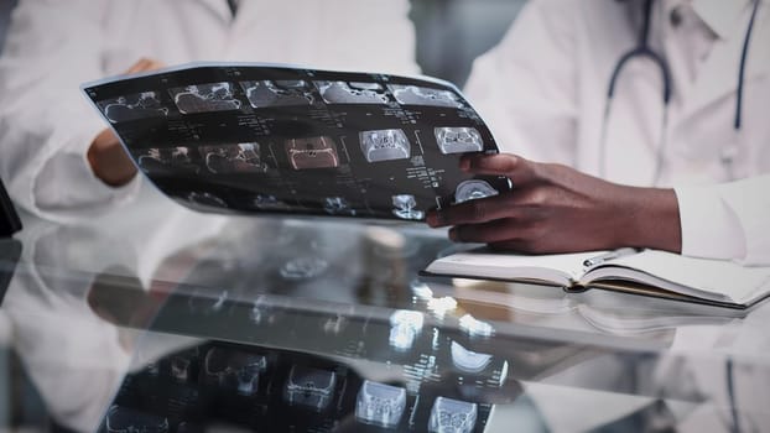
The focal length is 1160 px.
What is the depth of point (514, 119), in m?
1.42
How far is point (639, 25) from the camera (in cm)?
136.2
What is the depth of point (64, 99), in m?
1.33
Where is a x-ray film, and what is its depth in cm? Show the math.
Pixel: (298, 141)
Opposite edges: (102, 115), (506, 182)
Size in pixels = sqrt((506 - 102)^2 + (182 - 115)^2) = 410 px
Actual size: about 36.0 cm
Distance = focal length * actual size / size in pixels = 1160 * 36.0 / 410 = 101.9 cm
